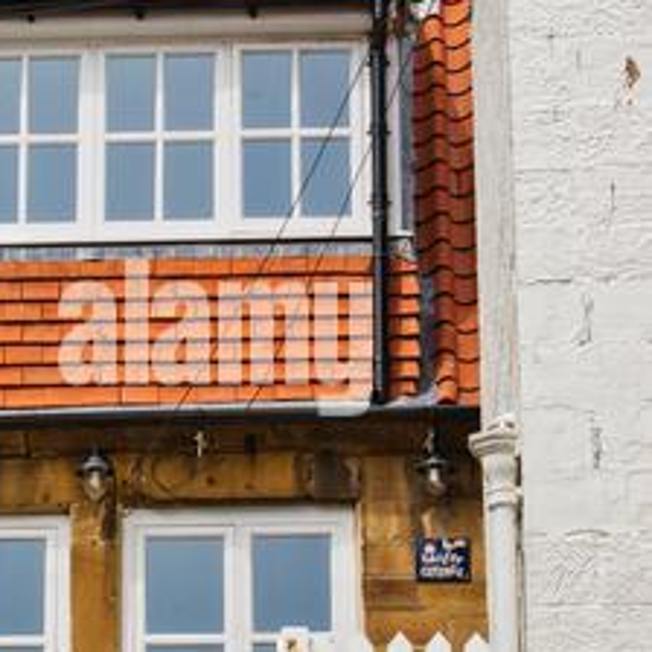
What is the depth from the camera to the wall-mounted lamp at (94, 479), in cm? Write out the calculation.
Edge pixels: (90, 452), (103, 502)
True size parallel to the image plane ≈ 28.0 cm
Apparent size = √((103 − 90)² + (502 − 452)²) = 52 px
Focal length ≈ 2440 px
Distance = focal length × true size / apparent size = 2440 × 28.0 / 52 = 1313.8 cm
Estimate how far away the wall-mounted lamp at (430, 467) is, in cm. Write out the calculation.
Edge pixels: (430, 428), (433, 498)
True size parallel to the image plane ≈ 37.9 cm
Apparent size = √((433 − 430)² + (498 − 428)²) = 70 px
Distance = focal length × true size / apparent size = 2440 × 37.9 / 70 = 1321.1 cm
